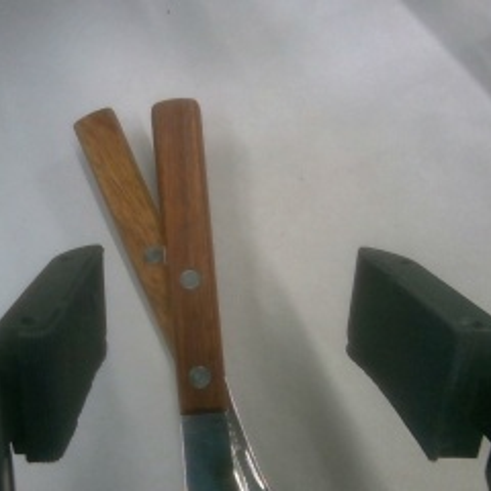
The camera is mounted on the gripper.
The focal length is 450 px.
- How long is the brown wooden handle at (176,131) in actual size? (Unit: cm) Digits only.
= 9.5
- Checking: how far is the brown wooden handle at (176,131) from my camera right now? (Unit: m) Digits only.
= 0.143
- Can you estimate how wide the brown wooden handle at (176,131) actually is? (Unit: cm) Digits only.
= 1.3
